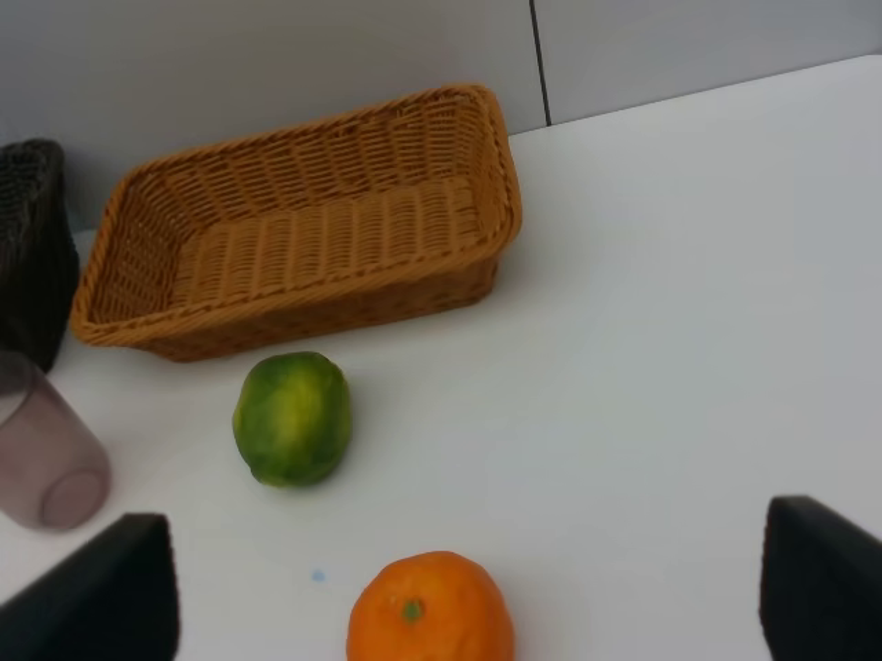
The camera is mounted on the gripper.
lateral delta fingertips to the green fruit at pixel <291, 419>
left 7.5 centimeters
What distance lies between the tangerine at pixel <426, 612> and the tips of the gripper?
20.3 centimeters
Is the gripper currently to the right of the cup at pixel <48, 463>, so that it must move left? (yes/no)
yes
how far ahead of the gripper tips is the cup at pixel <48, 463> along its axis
25.7 centimeters
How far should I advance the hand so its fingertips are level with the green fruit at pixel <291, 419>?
25.8 centimeters
